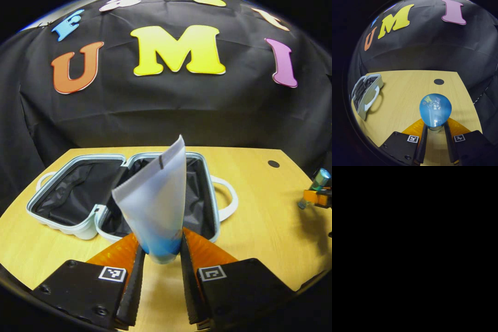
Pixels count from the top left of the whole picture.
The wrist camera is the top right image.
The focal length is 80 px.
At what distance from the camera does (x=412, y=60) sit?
0.510m

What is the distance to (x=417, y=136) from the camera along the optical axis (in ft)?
0.227

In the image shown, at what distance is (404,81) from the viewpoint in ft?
1.432

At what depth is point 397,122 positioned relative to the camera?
0.728 ft

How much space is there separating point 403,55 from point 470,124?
0.584 meters

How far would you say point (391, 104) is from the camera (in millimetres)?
305

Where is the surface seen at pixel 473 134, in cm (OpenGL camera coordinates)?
(6.3, -7.5, -4.4)

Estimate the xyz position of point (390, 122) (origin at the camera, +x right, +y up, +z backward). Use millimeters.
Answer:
(-107, -163, -225)

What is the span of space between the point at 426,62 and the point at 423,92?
0.263 metres

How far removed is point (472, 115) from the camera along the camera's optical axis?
0.177m

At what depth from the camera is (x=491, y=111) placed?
12.90 inches

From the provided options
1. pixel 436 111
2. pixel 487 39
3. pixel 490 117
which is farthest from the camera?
pixel 490 117

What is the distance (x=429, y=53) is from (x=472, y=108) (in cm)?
43.4

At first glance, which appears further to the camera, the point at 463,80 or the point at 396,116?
the point at 463,80

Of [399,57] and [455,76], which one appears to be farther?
[399,57]

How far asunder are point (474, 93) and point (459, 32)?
65.7 cm

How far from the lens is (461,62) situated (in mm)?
399
